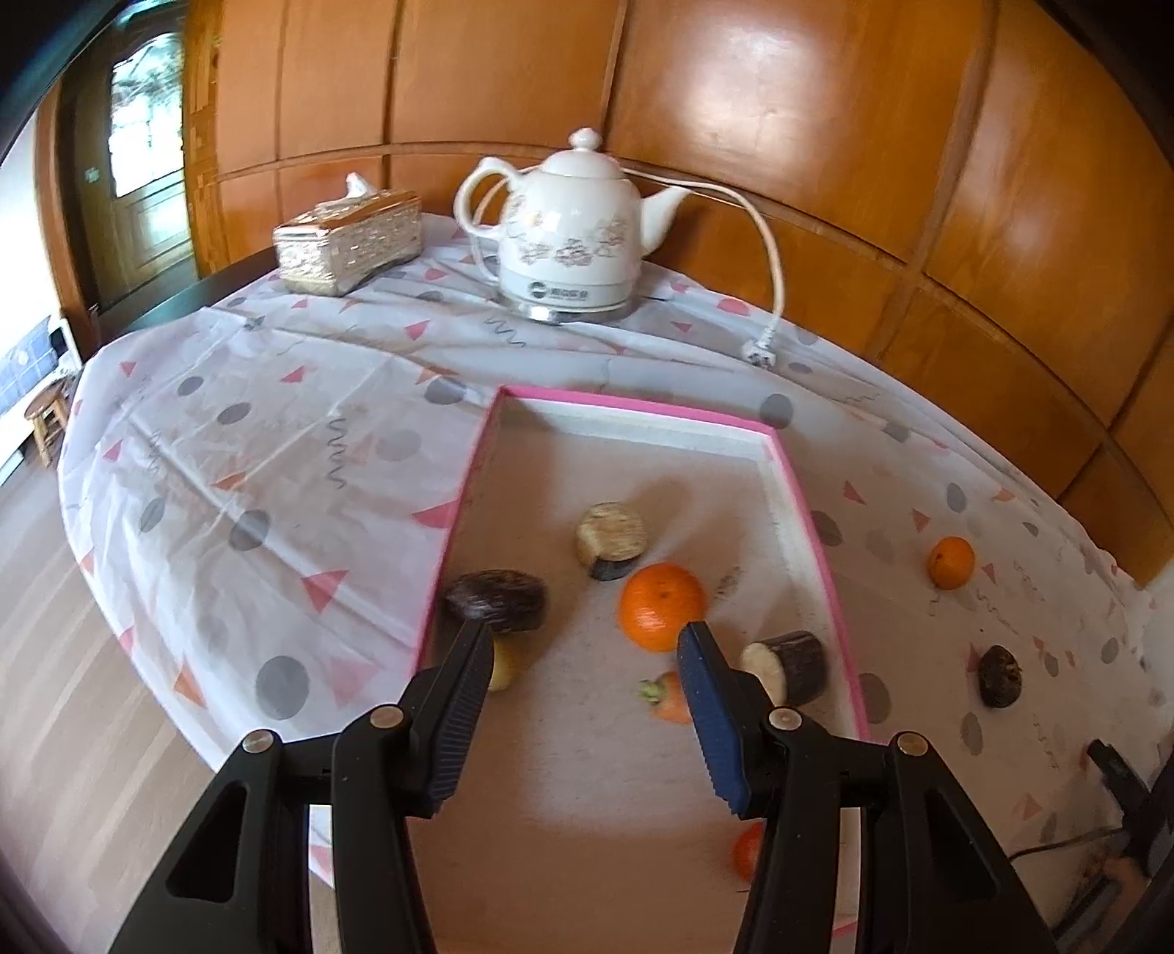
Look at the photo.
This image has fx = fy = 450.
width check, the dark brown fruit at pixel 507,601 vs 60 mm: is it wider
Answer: no
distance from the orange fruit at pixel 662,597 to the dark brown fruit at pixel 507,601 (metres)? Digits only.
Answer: 0.063
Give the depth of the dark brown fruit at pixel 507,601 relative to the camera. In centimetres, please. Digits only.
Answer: 17.2
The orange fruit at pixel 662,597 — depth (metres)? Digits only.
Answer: 0.181
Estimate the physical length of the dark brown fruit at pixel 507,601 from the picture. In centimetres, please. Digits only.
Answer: 4.0
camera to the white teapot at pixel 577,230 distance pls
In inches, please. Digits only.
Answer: 13.7
